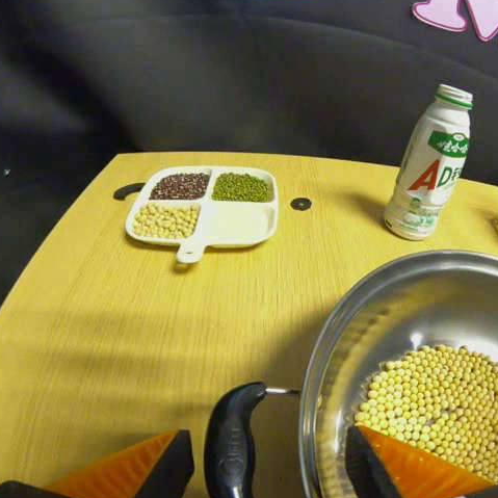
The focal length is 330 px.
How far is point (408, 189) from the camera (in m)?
0.329
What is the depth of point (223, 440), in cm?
12.3
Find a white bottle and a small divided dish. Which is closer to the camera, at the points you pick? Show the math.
White bottle: at (441, 135), depth ≈ 26.4 cm
Small divided dish: at (238, 224), depth ≈ 33.8 cm
Comparison: 26.4 < 33.8
Answer: white bottle
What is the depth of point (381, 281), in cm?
20.1
